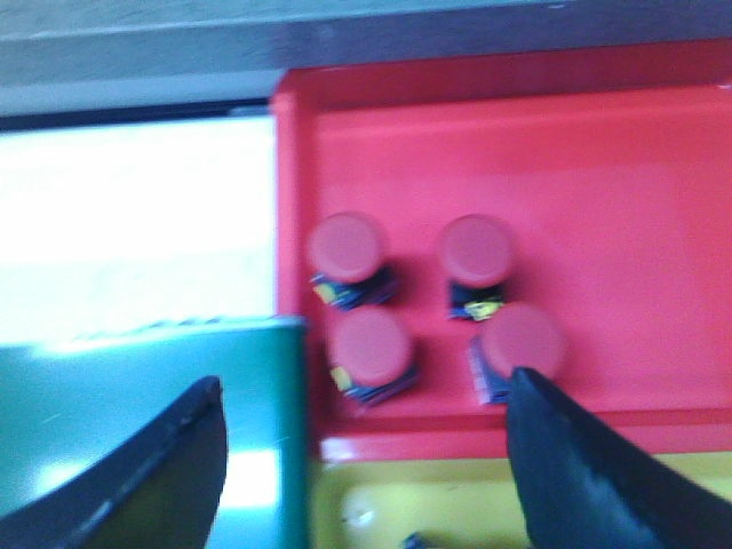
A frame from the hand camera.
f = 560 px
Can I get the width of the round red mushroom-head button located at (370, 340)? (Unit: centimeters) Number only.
3.8
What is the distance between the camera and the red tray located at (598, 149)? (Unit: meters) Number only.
0.374
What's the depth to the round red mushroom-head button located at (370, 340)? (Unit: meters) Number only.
0.258
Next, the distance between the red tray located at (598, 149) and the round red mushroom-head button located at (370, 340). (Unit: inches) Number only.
8.7
